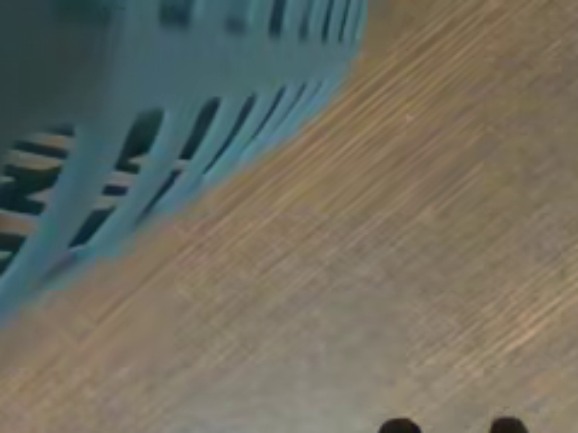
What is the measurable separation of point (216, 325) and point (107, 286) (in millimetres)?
44

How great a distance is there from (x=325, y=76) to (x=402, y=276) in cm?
7.6

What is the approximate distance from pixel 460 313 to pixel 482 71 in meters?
0.087

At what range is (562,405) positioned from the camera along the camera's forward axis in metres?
0.272

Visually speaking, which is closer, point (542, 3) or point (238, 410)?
point (542, 3)

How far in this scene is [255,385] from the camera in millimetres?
307

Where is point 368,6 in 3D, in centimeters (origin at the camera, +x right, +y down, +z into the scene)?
(2.8, -7.3, 27.3)

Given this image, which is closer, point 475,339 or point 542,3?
point 542,3

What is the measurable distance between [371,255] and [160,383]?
3.77 inches

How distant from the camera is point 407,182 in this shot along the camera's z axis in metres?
0.278

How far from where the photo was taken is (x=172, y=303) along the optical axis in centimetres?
31.2

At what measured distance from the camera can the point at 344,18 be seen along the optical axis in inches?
10.44

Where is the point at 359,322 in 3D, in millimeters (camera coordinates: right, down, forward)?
(26, 39, 291)

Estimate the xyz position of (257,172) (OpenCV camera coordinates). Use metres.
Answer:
(-0.010, -0.016, 0.295)

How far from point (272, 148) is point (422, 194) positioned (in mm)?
57

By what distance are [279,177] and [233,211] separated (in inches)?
0.84

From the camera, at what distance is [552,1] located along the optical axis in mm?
253

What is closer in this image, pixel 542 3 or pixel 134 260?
pixel 542 3

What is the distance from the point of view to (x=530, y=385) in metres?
0.275

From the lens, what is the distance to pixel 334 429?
30.0cm

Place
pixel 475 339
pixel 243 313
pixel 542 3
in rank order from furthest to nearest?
pixel 243 313, pixel 475 339, pixel 542 3

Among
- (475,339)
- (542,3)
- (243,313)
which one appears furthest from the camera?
(243,313)

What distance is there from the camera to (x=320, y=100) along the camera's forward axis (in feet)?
0.916
